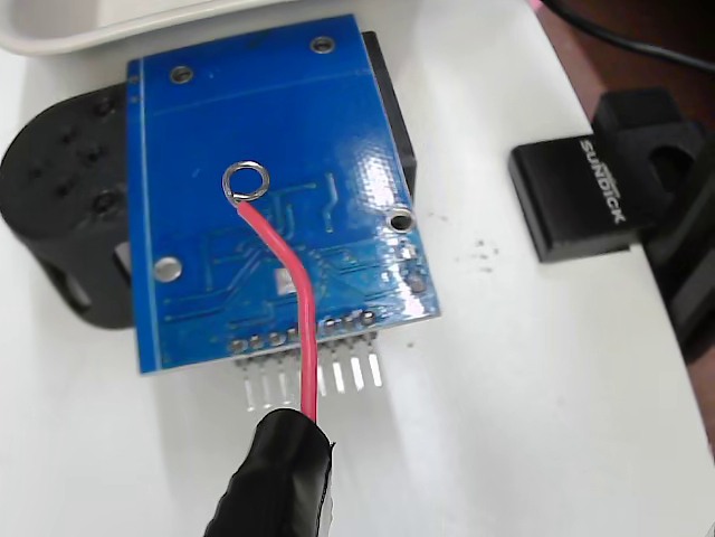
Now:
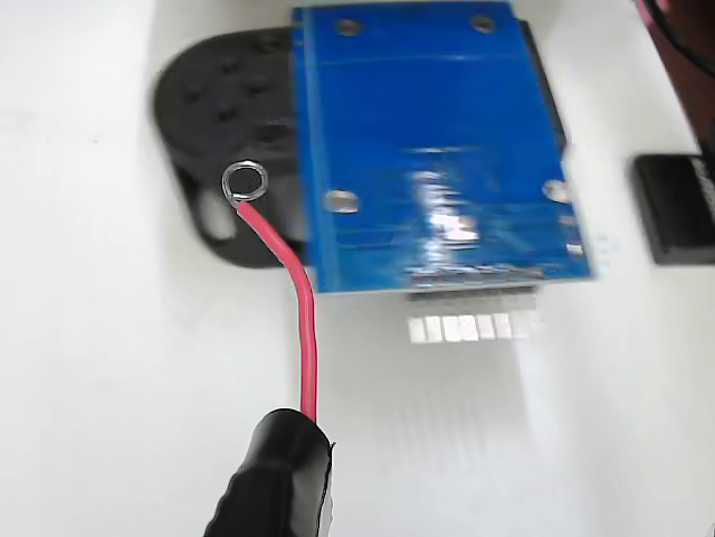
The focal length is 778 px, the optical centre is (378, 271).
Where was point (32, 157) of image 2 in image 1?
out of view
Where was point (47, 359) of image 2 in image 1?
out of view
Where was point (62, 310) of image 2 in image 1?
out of view
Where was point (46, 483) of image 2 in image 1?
out of view
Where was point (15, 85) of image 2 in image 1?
out of view
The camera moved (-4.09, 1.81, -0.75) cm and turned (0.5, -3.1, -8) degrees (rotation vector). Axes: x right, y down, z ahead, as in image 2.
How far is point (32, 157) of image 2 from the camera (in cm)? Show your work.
Same point in image 1: out of view, so can't triangulate
Depth ≈ 33.5 cm
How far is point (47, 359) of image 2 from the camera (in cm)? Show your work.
Same point in image 1: out of view, so can't triangulate
Depth ≈ 28.8 cm
